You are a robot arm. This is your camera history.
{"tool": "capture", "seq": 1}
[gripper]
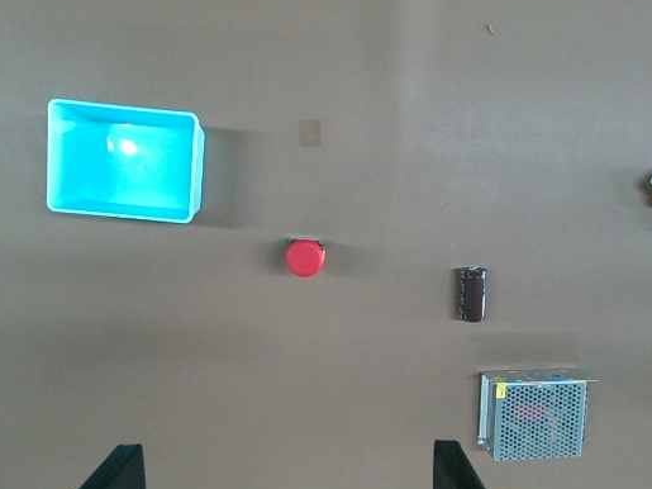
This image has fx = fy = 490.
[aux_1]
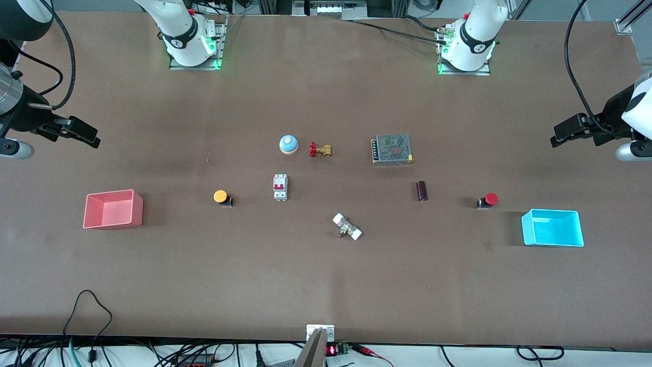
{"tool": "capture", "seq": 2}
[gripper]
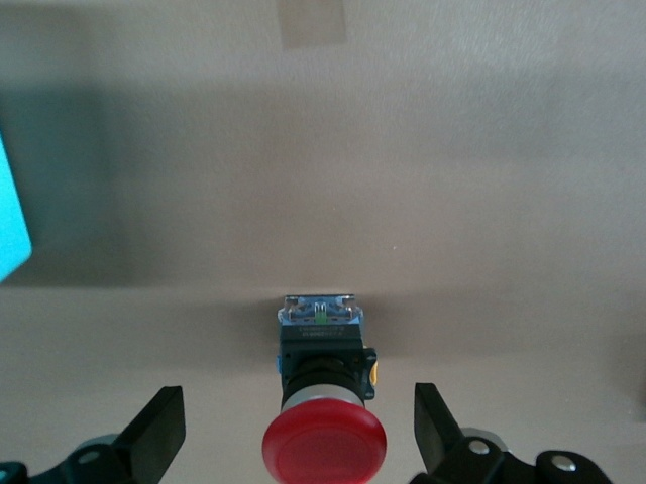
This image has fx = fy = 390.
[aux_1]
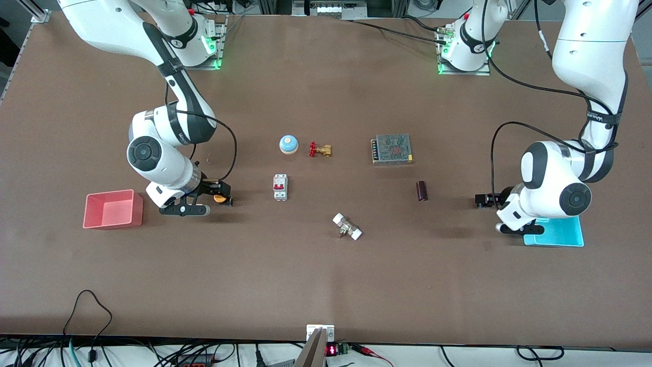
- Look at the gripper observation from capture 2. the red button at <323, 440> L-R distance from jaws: 1.0 cm to the right.
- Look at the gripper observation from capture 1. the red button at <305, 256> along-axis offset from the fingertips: 34.6 cm.
